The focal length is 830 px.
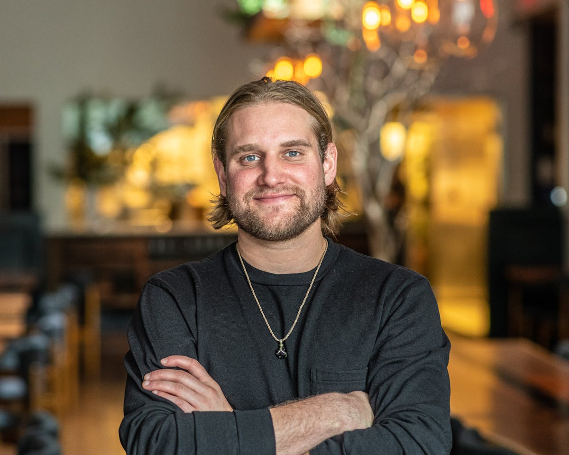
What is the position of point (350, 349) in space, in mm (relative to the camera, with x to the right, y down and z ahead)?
(133, 245, 1671)

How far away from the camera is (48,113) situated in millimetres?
10703

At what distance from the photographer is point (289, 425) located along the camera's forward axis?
1.53 meters

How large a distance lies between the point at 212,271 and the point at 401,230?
430cm

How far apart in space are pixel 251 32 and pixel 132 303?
3.79 metres

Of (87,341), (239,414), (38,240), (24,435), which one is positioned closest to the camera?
(239,414)

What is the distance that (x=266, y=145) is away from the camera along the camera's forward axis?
5.59ft

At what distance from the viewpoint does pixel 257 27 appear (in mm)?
6566

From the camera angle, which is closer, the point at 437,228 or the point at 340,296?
the point at 340,296

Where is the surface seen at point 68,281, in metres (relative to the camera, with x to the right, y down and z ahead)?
(-2.00, 0.50, 7.66)

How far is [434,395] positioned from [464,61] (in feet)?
30.1

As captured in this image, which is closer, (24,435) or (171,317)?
(171,317)

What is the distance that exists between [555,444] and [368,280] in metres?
1.33

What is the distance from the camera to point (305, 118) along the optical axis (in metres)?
1.75

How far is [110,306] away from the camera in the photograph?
9320mm

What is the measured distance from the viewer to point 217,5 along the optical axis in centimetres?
1093

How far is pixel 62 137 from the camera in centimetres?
1074

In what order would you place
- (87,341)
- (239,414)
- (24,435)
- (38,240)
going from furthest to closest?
(38,240)
(87,341)
(24,435)
(239,414)

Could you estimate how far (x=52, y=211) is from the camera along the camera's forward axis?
1075 cm

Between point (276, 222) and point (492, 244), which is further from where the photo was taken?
point (492, 244)

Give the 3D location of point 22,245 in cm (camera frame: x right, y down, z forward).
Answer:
(-312, 22, 987)

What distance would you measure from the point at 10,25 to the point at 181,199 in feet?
10.3

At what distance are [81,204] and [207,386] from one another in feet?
31.1
